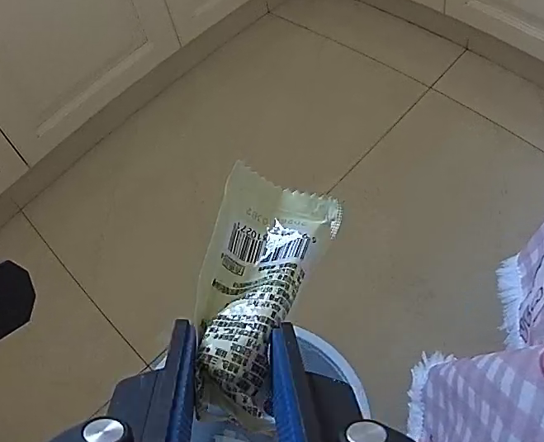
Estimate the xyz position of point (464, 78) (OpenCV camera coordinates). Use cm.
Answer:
(42.2, -30.6, 102.4)

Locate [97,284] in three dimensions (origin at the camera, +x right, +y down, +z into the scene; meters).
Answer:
(-0.316, 0.117, 0.889)

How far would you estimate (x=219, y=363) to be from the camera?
121mm

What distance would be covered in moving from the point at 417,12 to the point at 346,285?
26.79 inches

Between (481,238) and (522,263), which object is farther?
(481,238)

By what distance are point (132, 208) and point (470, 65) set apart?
2.584 ft

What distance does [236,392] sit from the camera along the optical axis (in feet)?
0.393

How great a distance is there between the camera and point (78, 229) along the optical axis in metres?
0.963

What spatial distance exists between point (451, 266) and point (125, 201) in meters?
0.623

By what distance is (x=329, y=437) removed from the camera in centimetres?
7.9

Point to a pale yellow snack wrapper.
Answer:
[264,267]

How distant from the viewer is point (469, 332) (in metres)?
0.747

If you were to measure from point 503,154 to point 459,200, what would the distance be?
149 mm

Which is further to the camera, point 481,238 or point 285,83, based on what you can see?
point 285,83

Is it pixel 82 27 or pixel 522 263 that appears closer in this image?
pixel 522 263

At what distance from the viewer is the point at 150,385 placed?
0.091 meters

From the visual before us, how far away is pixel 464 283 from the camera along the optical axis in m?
0.791

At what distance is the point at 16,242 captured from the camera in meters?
0.969
